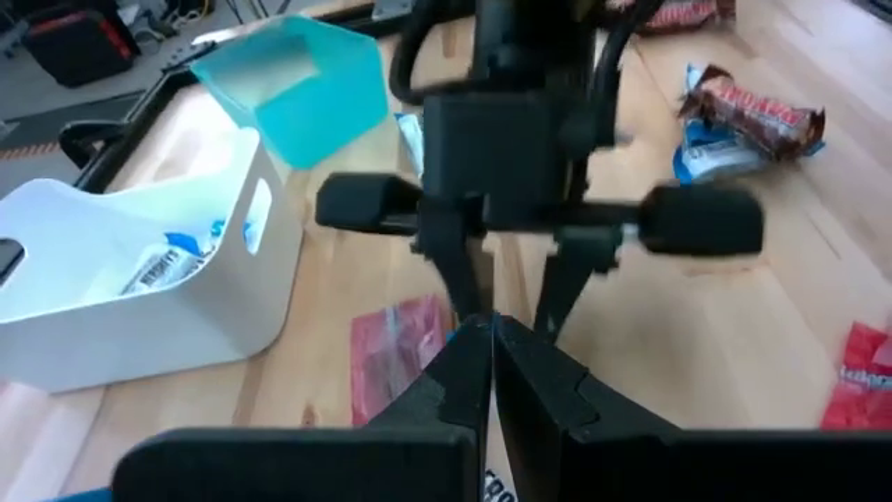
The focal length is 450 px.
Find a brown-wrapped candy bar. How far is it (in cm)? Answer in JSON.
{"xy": [782, 127], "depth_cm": 26.3}
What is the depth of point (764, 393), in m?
0.203
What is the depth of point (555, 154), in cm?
14.4
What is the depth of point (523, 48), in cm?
18.7
